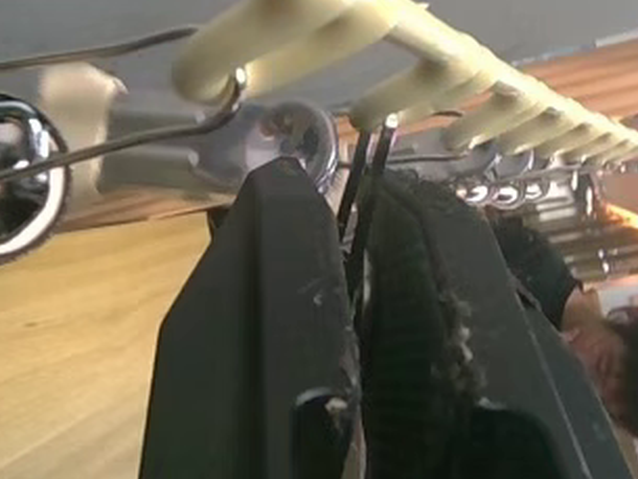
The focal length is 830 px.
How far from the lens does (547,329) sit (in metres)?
0.076

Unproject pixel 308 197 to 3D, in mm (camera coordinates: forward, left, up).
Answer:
(81, 1, 4)

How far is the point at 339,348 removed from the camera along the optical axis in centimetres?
6.6

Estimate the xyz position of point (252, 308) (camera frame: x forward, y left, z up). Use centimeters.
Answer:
(6.9, 0.6, -0.6)

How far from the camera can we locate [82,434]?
0.458m

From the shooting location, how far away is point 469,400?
0.210ft

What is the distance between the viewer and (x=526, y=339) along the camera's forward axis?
0.227 feet

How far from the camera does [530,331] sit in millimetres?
70

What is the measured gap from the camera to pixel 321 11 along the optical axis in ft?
0.266

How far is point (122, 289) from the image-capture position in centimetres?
53.6

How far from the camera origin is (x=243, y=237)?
3.01 inches
